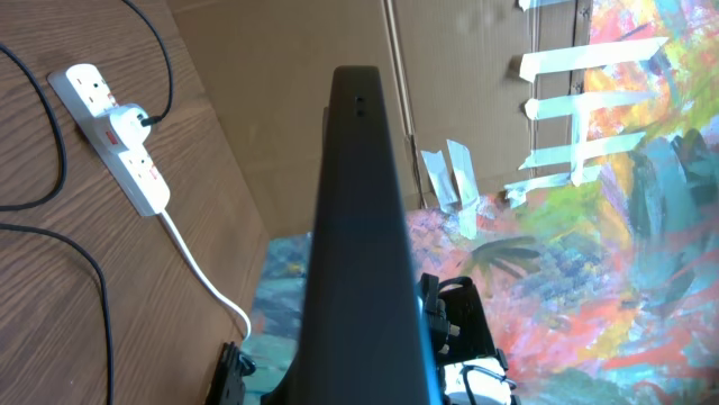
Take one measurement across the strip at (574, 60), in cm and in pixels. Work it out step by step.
Actual span ≈ 32.5 cm
Endpoints: (521, 68), (658, 49)
Apparent span = √((658 - 521)² + (68 - 49)²) = 138 px
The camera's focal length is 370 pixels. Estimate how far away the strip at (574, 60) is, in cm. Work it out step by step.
Depth = focal length · actual span / apparent span = 370 · 32.5 / 138 = 87.1 cm
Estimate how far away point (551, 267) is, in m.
1.179
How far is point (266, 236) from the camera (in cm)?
102.2
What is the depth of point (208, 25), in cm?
76.8
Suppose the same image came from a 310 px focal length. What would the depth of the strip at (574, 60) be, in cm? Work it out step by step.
Depth = focal length · actual span / apparent span = 310 · 32.5 / 138 = 73.0 cm
